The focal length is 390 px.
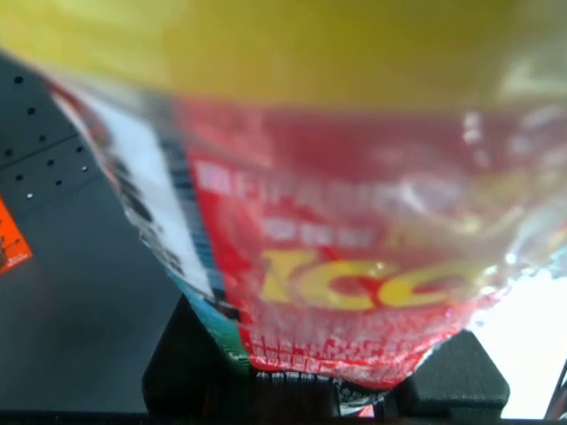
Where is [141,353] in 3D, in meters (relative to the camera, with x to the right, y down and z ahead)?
(-0.102, 0.101, 0.269)

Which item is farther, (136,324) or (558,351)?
(558,351)

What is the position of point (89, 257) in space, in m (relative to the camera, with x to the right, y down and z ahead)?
(-0.155, 0.036, 0.301)

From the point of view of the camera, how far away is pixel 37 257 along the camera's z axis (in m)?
0.29

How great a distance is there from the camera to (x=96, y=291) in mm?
287

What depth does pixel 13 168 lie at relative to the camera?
0.885 ft

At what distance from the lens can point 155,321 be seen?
28.6cm

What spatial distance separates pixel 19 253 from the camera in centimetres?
27.3

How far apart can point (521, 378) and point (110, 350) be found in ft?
1.68

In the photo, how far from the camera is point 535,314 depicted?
0.57 metres

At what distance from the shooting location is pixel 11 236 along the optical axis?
0.26 m

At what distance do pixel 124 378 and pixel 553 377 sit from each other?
1.735 ft

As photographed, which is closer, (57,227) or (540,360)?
(57,227)

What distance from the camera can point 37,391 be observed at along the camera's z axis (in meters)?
0.24

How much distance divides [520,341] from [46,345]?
58.1 centimetres

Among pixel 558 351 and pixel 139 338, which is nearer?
pixel 139 338

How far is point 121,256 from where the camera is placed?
12.20 inches

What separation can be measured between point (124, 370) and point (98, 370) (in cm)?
1.7

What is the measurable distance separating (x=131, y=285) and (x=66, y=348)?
0.06 meters

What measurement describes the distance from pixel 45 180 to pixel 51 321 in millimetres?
112

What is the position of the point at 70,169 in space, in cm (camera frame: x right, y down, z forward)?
(-17.7, -3.6, 31.2)
